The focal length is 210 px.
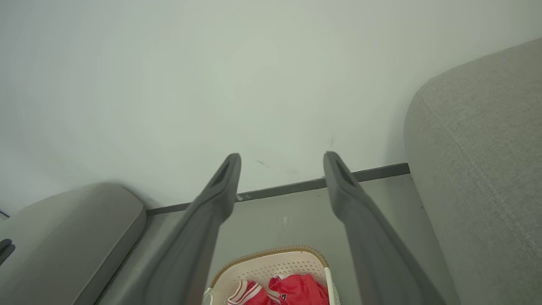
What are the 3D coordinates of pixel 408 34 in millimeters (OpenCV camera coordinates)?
(270, -229, 405)

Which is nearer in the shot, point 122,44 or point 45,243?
point 122,44

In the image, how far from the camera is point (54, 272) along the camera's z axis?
66.4cm

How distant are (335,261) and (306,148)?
1.057ft

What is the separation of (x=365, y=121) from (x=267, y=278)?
0.479 meters

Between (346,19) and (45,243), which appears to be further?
(45,243)

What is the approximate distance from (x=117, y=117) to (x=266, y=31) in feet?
2.053

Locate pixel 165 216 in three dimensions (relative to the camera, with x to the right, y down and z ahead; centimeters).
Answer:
(-54.6, 34.3, 106.4)

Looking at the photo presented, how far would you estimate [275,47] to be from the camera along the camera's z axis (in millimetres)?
481

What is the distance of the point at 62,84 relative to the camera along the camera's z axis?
68.0 centimetres

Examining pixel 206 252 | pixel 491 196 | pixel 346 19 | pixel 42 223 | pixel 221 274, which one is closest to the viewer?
pixel 206 252

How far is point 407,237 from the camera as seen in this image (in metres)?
0.501

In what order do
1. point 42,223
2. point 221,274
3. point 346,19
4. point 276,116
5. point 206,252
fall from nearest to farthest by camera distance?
point 206,252
point 346,19
point 221,274
point 276,116
point 42,223

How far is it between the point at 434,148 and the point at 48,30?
0.988 m

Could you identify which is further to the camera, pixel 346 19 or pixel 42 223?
pixel 42 223

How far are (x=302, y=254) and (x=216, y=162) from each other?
0.460m

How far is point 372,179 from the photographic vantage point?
26.73 inches

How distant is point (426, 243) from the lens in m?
0.471

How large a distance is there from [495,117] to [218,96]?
1.854 ft

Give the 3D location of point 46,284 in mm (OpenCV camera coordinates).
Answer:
(-747, 446, 632)

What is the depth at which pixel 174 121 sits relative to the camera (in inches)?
27.38

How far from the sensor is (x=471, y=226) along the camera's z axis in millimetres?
225

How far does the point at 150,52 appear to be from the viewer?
1.817 ft
